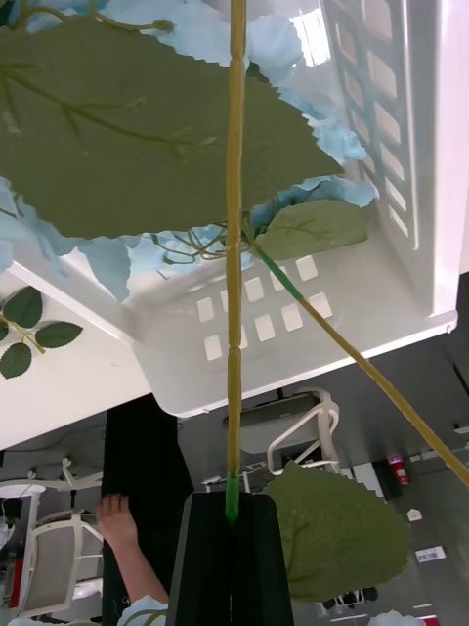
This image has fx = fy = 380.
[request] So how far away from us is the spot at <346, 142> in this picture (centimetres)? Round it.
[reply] 24 centimetres.
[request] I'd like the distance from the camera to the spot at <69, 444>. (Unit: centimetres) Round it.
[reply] 283 centimetres.
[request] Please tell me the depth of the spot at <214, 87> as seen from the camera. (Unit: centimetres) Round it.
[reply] 15 centimetres.
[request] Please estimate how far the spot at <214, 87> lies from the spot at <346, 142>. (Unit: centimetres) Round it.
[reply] 12 centimetres.
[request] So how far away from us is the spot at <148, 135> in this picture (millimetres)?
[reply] 163 millimetres.
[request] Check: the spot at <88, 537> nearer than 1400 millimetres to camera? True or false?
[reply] False.
